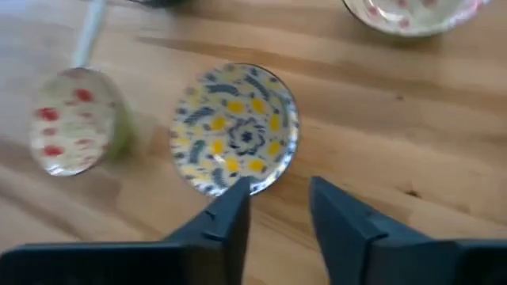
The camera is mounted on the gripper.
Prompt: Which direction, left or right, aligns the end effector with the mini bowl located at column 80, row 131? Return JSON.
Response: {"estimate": "left"}

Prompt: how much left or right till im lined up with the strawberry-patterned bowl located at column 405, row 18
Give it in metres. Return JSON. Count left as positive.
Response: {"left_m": -0.134}

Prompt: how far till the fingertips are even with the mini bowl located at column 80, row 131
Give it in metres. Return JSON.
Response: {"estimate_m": 0.209}

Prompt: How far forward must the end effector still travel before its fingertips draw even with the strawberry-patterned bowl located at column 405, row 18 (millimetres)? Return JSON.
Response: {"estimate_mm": 181}

